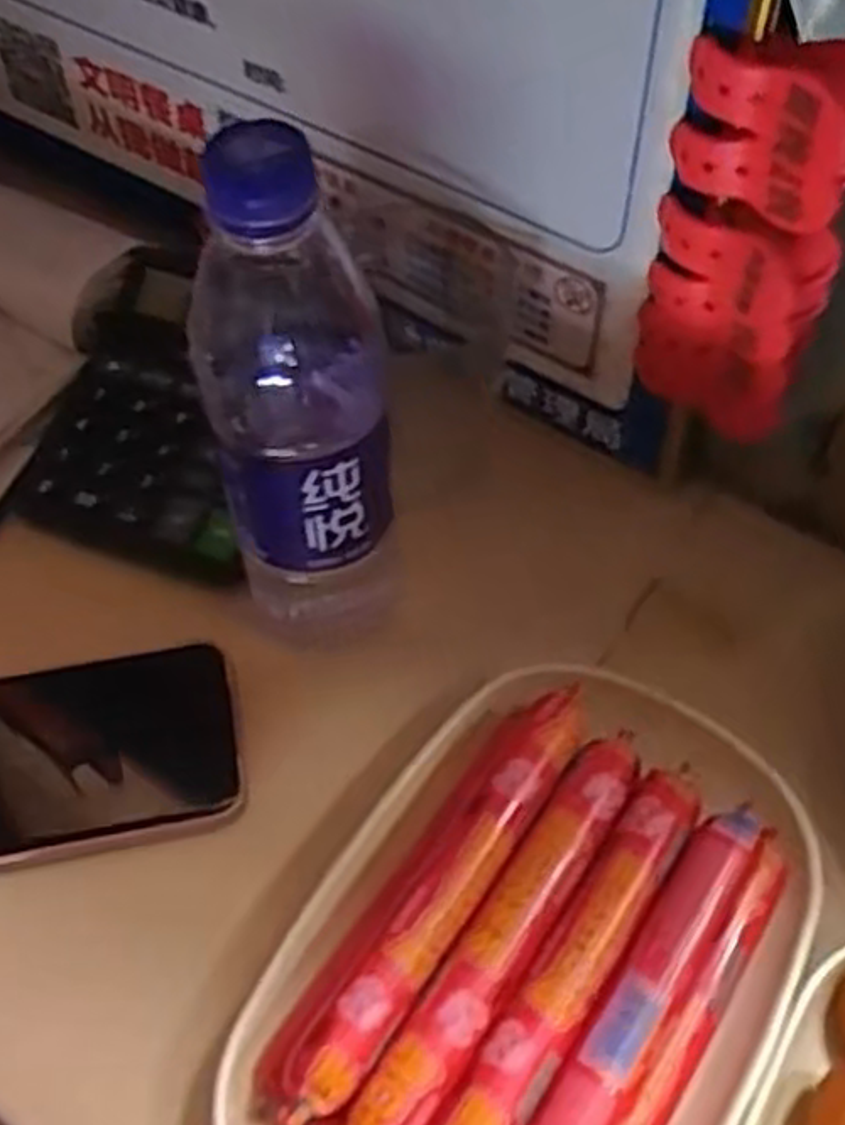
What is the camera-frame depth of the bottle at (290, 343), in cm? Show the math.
Edges: (242, 119), (342, 626)
Physical size across the line of sight: about 17.5 cm
Size in pixels = sqrt((342 - 242)^2 + (626 - 119)^2) = 517 px
Focal length: about 1170 px
Depth = focal length * physical size / size in pixels = 1170 * 17.5 / 517 = 39.6 cm
